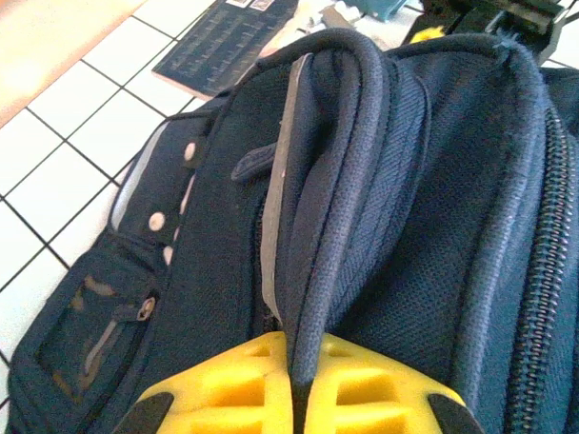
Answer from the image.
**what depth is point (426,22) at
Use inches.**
Seen from the camera, point (426,22) lies at a depth of 10.5 in.

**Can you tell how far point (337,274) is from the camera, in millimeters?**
Looking through the camera, point (337,274) is about 75 mm away.

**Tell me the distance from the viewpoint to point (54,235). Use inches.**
From the viewpoint of this photo, point (54,235) is 16.3 in away.

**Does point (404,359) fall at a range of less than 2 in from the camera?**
no

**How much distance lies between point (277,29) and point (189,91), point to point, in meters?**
The distance separating point (277,29) and point (189,91) is roughly 0.141 m.

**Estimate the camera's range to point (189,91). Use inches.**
Point (189,91) sits 18.4 in from the camera.

